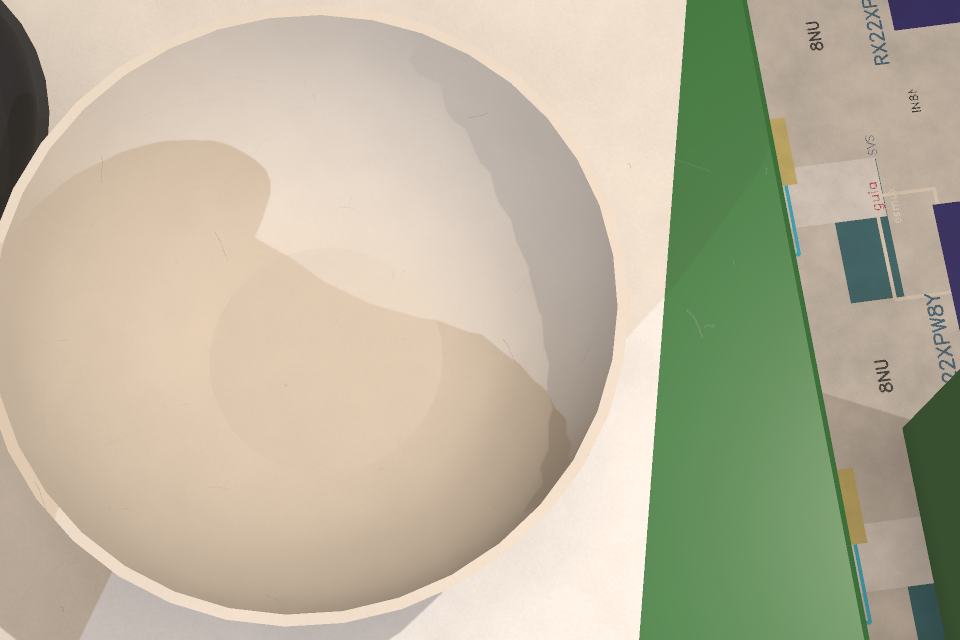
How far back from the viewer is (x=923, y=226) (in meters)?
1.426

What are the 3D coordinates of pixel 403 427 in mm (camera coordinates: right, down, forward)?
(-23, 32, 518)

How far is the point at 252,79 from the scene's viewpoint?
0.510m

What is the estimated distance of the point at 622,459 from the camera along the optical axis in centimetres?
51.9

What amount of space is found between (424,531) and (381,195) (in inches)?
4.18

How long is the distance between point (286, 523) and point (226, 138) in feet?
0.379

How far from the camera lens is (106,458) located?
0.492 m

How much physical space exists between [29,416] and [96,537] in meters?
0.042

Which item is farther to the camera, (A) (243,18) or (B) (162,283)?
(B) (162,283)

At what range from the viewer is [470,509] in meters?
0.490

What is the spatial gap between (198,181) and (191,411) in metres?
0.069

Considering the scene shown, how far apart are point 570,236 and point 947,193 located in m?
1.008

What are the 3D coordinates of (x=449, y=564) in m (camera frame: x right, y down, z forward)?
(-0.008, 0.065, 0.465)

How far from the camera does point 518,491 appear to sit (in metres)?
0.480

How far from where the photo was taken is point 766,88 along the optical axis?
4.797ft

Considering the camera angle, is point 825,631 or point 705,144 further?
point 705,144

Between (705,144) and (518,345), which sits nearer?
(518,345)

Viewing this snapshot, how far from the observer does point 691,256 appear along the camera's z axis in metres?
0.536

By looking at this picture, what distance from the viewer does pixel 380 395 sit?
52.1 centimetres

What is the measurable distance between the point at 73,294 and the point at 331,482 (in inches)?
3.63

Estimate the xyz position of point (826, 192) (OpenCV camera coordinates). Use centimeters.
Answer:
(28.4, -10.5, 143.5)
